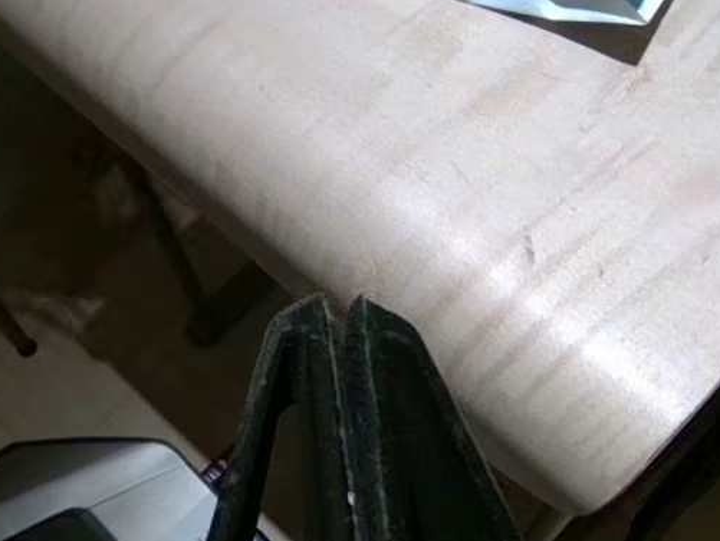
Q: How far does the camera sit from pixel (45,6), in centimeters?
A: Around 37.7 centimeters.
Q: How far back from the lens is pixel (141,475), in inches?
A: Around 31.7 inches.
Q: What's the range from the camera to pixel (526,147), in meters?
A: Around 0.321 meters.
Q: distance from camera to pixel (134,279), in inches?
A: Around 47.1 inches.
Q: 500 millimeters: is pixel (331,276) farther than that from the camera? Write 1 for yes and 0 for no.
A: 0
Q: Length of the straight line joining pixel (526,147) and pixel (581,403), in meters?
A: Around 0.089 meters.
